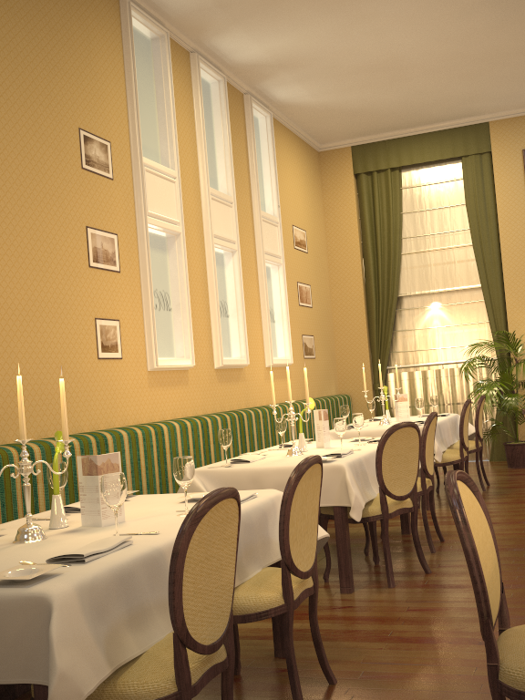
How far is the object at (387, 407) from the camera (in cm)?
826.3
